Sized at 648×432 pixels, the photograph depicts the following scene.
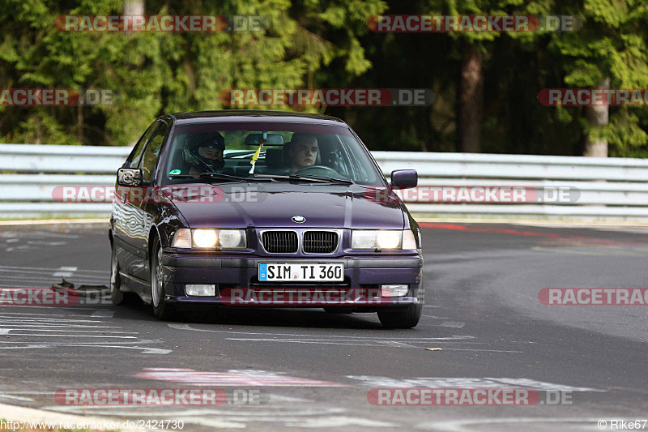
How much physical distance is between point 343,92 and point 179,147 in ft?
145

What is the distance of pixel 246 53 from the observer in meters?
52.7

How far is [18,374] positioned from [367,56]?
51.6m

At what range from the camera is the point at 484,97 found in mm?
69250

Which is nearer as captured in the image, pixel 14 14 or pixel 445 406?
pixel 445 406

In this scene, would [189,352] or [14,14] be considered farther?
[14,14]

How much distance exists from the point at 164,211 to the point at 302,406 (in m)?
6.81

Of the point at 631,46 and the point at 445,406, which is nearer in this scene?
the point at 445,406

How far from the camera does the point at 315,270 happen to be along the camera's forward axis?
17.6 m

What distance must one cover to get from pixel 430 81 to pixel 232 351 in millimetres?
51961

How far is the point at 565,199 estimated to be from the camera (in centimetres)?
4750

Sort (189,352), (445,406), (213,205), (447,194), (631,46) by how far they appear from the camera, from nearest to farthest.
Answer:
(445,406) < (189,352) < (213,205) < (447,194) < (631,46)

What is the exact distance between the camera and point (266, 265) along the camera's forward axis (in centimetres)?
1755

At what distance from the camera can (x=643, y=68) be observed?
58531 mm

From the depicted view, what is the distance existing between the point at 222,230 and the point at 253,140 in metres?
2.58

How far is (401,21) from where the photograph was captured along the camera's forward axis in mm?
62937

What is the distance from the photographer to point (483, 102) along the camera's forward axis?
226 feet

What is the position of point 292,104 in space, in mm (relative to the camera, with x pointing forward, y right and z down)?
(55469, -694, -2406)

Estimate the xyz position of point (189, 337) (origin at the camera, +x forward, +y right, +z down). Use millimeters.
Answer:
(16625, -876, 790)

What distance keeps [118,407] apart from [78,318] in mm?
7657

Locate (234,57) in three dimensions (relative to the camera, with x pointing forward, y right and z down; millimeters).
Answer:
(52312, -1830, -3246)

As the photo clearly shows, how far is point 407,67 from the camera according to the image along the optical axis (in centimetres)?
6512

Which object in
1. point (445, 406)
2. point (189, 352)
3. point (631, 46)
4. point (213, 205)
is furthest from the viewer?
point (631, 46)
